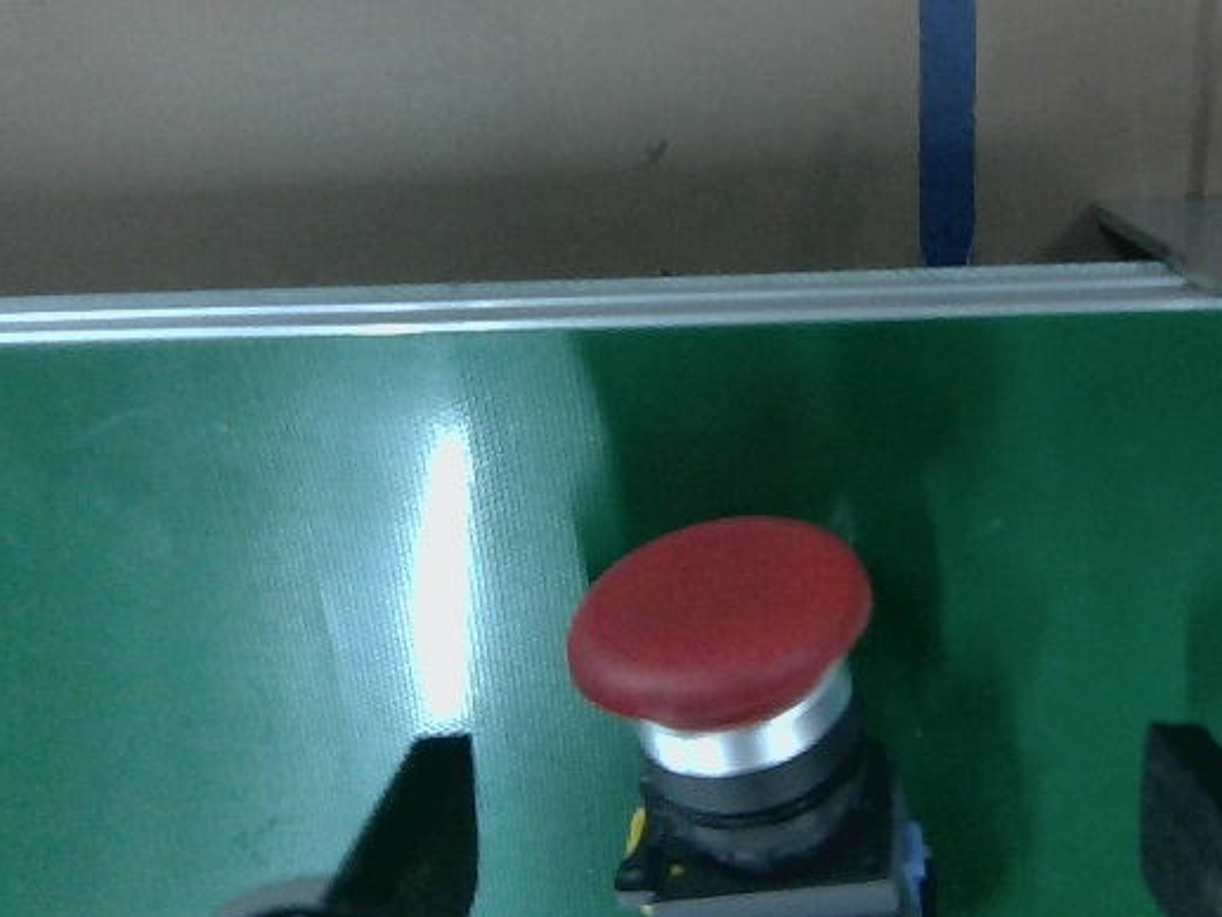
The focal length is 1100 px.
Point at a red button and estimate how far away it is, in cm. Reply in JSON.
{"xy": [719, 625], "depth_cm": 13.6}
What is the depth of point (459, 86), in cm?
21.5
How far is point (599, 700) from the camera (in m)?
0.135
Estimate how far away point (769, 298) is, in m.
0.156
